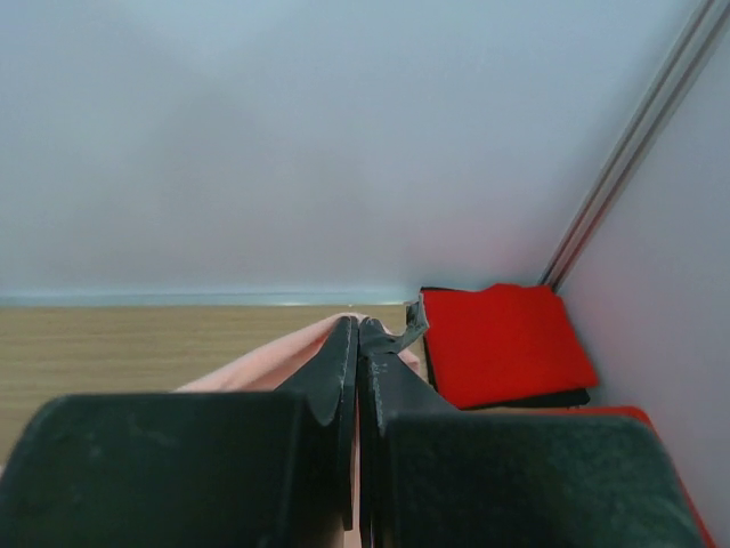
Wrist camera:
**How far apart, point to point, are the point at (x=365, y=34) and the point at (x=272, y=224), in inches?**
Approximately 12.2 inches.

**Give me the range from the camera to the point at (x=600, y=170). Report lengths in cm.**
66.9 centimeters from the camera.

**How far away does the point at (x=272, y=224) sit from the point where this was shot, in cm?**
I'd estimate 69.4 centimeters.

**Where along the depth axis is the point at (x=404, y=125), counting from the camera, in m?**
It's roughly 0.587 meters from the lens.

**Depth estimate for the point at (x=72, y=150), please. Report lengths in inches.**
Approximately 22.5 inches.

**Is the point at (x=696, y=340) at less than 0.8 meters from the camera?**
yes

